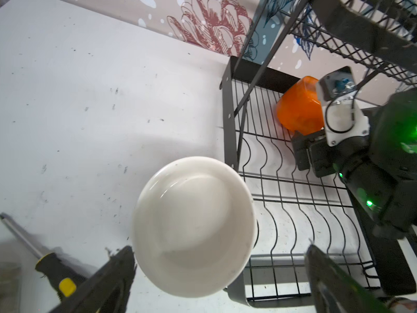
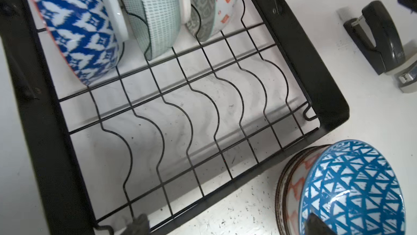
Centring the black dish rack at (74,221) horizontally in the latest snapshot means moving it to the right.
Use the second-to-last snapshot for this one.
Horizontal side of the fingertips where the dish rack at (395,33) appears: right
